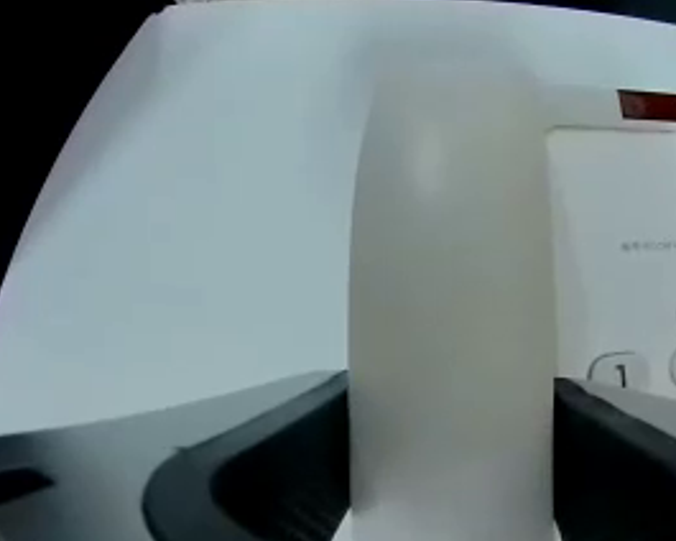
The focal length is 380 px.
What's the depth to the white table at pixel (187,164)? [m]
0.237 metres
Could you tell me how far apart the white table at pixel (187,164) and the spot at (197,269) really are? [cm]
7.0 centimetres
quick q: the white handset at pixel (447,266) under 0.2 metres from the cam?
yes
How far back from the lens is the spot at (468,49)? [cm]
22.2 centimetres
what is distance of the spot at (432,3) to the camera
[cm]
24.4 centimetres
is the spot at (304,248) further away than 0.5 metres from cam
no
